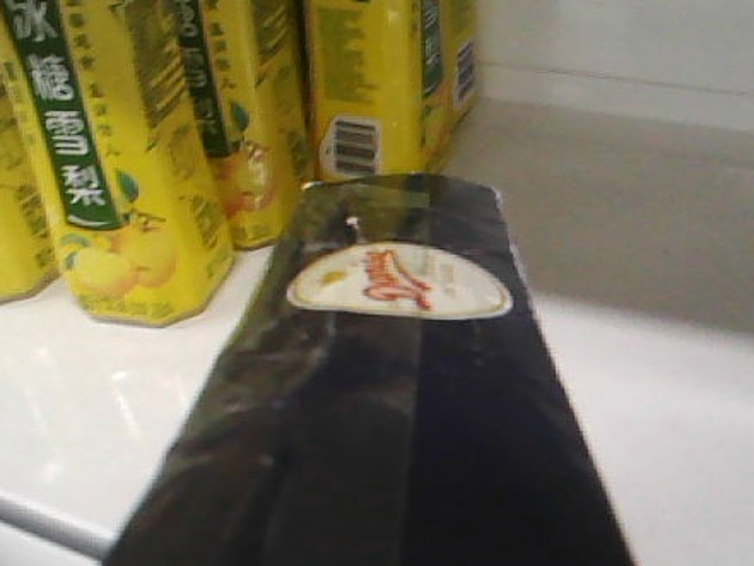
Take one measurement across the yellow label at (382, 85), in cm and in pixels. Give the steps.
Real size ~ 6.6 cm
Opposite edges: (310, 90), (445, 82)
Size in the image = sqrt((445 - 310)**2 + (90 - 82)**2) = 135 px
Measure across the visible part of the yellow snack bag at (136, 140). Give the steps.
Real size ~ 6.0 cm
Opposite edges: (36, 173), (194, 122)
Size in the image = sqrt((194 - 36)**2 + (173 - 122)**2) = 166 px
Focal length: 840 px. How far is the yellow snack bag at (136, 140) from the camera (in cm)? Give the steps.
Distance from the camera = focal length * real size / size in the image = 840 * 6.0 / 166 = 30.4 cm
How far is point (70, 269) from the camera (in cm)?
33.2
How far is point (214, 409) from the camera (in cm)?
8.8
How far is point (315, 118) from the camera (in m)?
0.395
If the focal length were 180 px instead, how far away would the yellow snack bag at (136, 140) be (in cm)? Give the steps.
Distance from the camera = focal length * real size / size in the image = 180 * 6.0 / 166 = 6.5 cm
